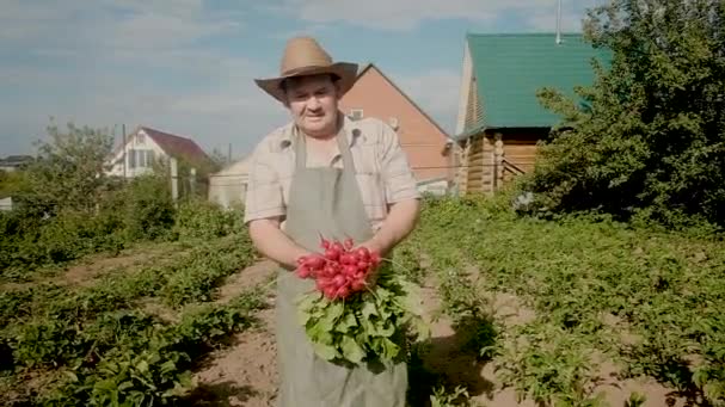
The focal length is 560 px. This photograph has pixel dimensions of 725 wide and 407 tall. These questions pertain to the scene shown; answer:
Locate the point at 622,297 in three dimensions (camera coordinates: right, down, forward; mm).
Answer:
(2648, 959, 5738)

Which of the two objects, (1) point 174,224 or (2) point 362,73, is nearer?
(1) point 174,224

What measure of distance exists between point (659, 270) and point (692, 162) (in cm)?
582

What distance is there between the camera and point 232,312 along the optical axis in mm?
5934

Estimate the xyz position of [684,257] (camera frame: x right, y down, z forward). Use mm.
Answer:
(4649, 775, 8135)

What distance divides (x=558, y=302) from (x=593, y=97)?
342 inches

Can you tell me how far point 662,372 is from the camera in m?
3.97

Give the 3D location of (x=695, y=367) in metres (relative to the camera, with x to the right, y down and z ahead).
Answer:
(2.36, 1.16, 3.99)

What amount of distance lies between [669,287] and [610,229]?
16.5 ft

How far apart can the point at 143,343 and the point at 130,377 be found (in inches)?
60.0

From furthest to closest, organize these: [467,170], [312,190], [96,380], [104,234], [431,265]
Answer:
[467,170]
[104,234]
[431,265]
[96,380]
[312,190]

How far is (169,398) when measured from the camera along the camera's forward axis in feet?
12.7

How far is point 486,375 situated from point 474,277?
3737 millimetres

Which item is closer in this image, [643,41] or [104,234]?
[643,41]

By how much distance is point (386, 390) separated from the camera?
2.47 m

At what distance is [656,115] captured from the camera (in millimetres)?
11855

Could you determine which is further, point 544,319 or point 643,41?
point 643,41

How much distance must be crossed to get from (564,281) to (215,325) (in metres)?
3.83

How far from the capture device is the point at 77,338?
5.45 metres

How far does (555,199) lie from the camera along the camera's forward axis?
540 inches

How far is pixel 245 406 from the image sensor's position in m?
4.18

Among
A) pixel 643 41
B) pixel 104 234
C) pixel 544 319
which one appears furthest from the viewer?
pixel 104 234

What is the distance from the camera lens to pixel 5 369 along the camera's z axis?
17.5 ft
